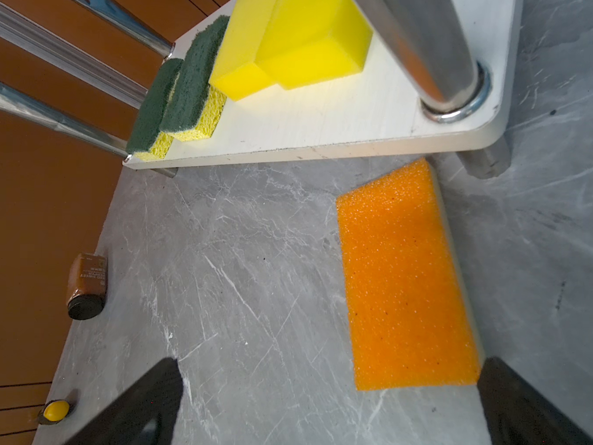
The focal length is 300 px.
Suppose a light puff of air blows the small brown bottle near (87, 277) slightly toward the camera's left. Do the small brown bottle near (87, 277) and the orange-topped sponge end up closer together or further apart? Further apart.
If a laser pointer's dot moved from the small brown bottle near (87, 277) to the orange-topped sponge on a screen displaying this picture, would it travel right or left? Right.
